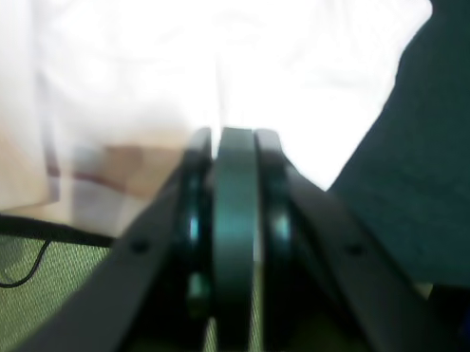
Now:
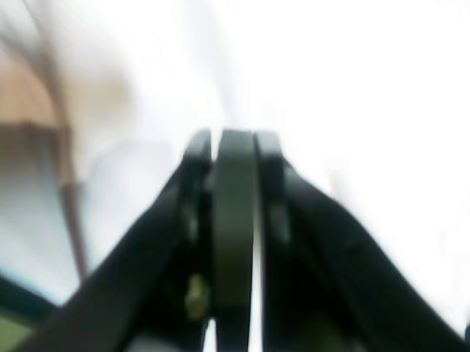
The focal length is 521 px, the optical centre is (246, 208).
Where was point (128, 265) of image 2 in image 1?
on the gripper
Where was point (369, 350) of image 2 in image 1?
on the gripper
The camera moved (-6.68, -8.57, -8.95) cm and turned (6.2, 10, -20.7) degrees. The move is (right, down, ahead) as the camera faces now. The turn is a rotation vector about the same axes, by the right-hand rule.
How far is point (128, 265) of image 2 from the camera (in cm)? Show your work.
In image 1: it moves with the camera, so can't triangulate
Depth by eye ~ 8.0 cm
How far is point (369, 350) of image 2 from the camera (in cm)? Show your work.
In image 1: it moves with the camera, so can't triangulate
Depth by eye ~ 6.5 cm
